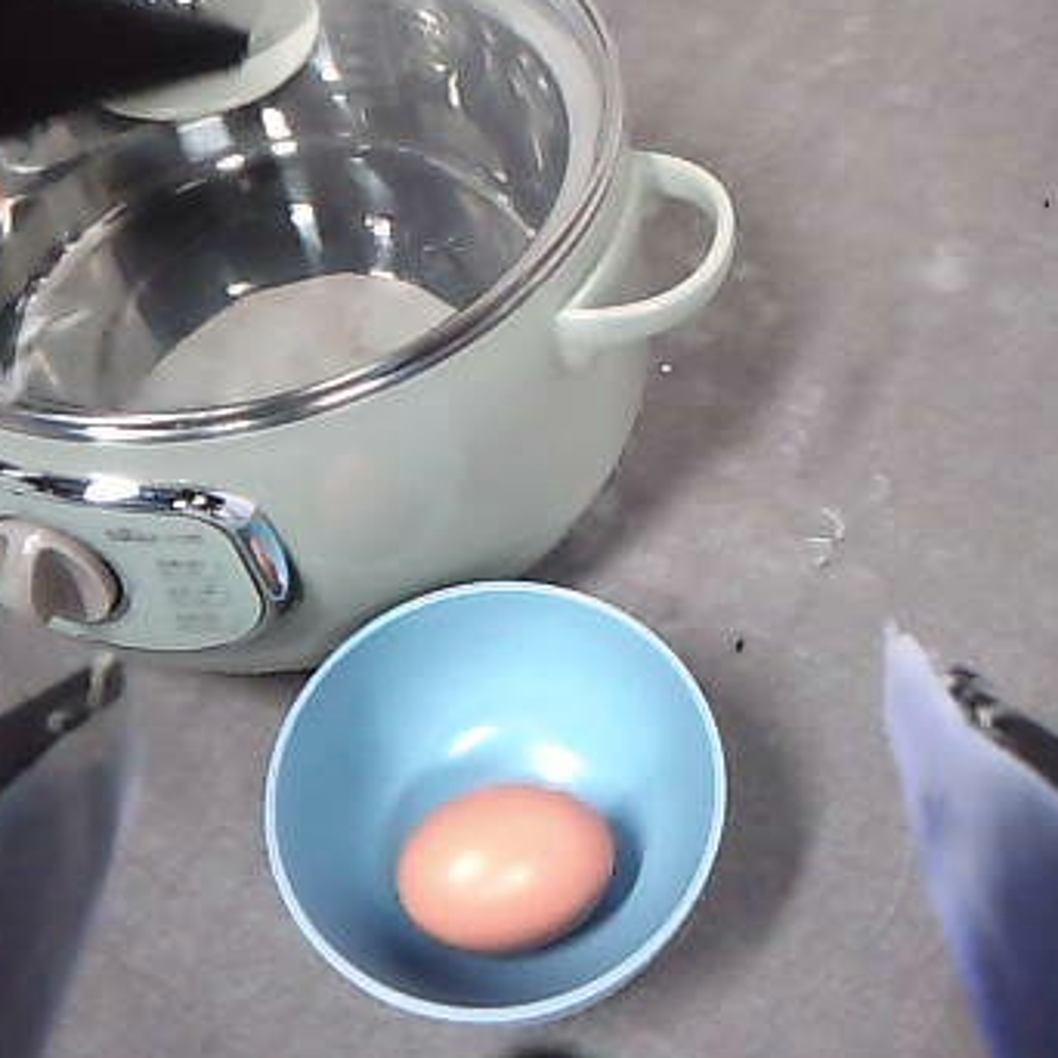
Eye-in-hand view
how wide would u say the egg is
A gripper closing on the egg needs an opening of about 58 millimeters.

Depth reading at the plate?
In this image, the depth of the plate is roughly 389 millimeters.

Between the egg seen at (505,864) and the plate seen at (320,744), how far is it?
The plate and the egg are 62 millimeters apart.

